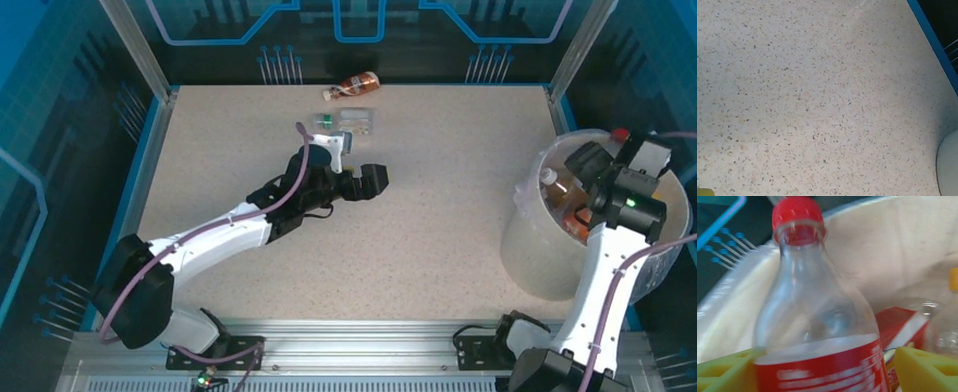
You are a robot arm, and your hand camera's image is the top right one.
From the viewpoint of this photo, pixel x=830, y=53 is 43.0 centimeters away.
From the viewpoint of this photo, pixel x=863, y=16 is 52.6 centimeters away.
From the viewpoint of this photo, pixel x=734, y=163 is 28.2 centimeters away.
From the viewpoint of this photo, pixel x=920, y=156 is 43.5 centimeters away.
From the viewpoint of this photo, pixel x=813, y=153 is 33.4 centimeters away.
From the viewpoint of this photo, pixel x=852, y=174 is 35.0 centimeters away.
